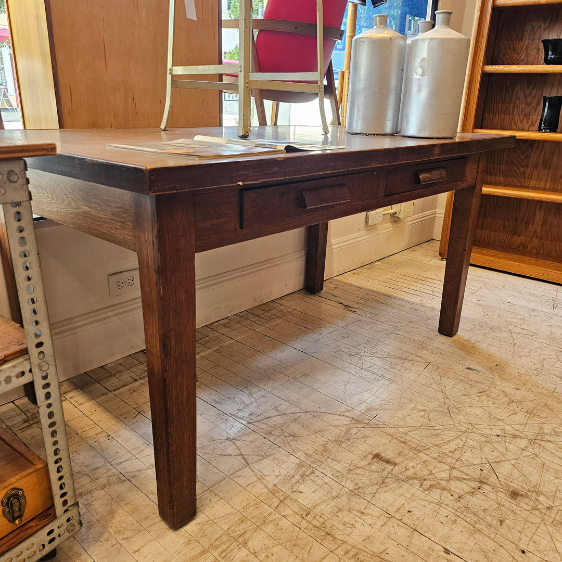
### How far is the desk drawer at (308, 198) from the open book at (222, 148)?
Just about 24.1 cm.

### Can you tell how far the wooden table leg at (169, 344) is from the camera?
Roughly 158.7 cm from the viewpoint.

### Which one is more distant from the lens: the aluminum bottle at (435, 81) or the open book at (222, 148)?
The aluminum bottle is further.

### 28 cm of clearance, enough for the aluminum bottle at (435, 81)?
Yes

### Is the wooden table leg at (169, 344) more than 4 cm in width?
Yes

